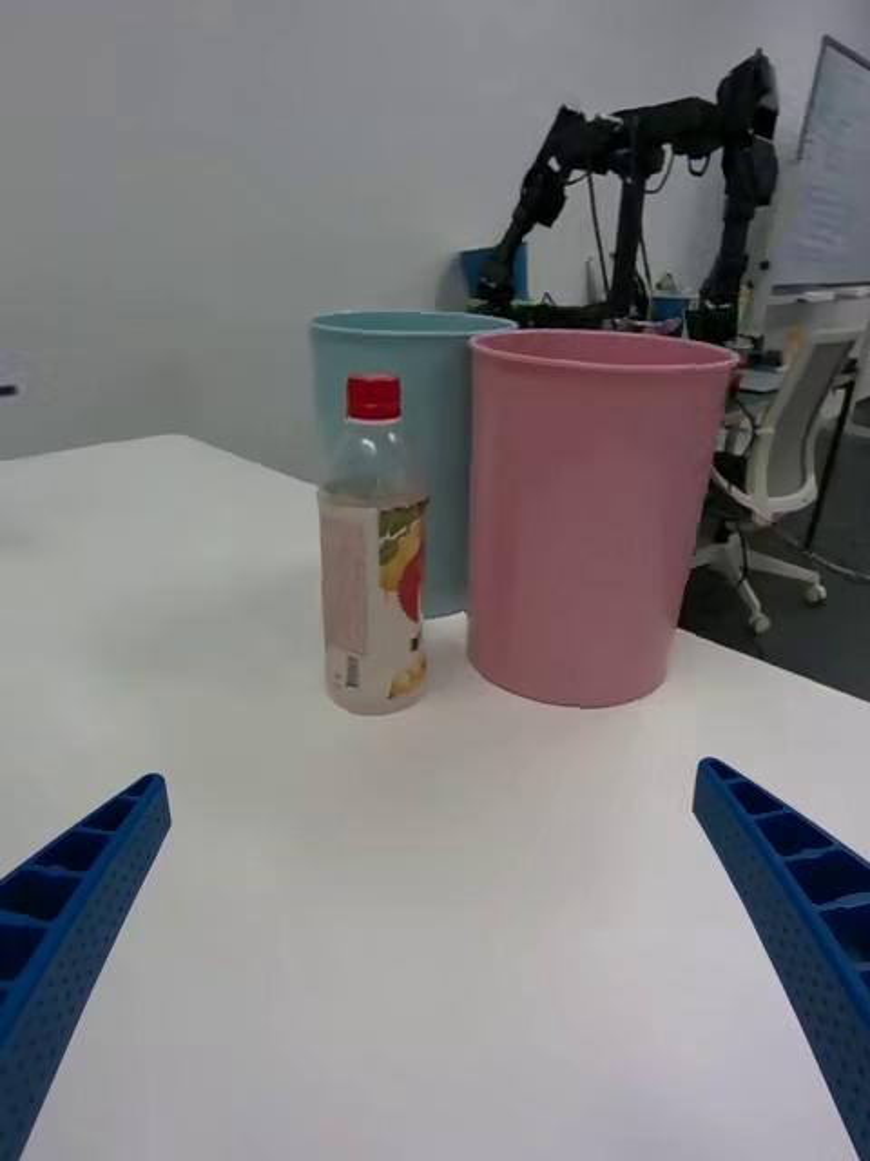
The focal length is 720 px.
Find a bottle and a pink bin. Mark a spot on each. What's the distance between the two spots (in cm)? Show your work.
Bottle: at (372, 505), depth ~ 40.0 cm
Pink bin: at (588, 485), depth ~ 40.5 cm
Difference across the image ~ 12.3 cm
Depth difference = 40.5 - 40.0 = 0.5 cm
Distance = sqrt(difference across the image**2 + depth difference**2) = sqrt(12.3**2 + 0.5**2) = 12.3 cm
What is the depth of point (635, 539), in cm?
42.0
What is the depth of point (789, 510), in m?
2.217
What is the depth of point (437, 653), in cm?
53.2
